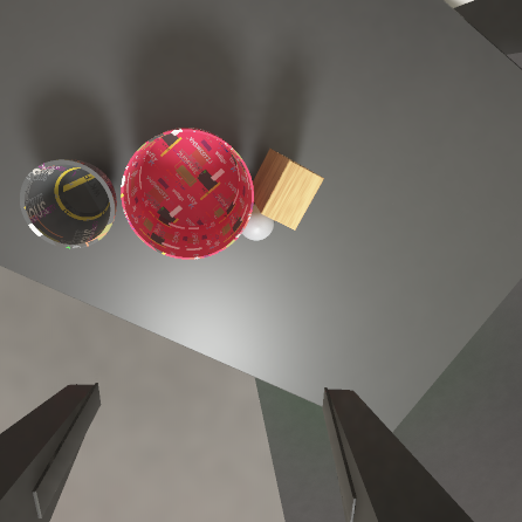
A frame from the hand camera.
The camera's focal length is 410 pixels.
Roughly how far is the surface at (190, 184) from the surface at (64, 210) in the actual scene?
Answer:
Approx. 14.4 centimeters
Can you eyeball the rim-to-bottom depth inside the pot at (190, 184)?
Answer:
Approx. 9.8 centimeters
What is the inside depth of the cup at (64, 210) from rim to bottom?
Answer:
Approx. 7.0 centimeters
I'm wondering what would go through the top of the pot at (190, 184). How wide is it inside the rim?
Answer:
Approx. 11.9 centimeters
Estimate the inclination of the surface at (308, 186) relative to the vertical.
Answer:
Approx. 90°
